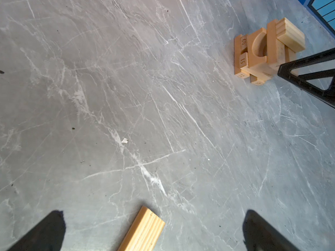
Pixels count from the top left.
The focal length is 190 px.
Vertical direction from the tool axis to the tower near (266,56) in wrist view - Up.
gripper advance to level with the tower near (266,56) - 24 centimetres.
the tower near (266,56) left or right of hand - Right.
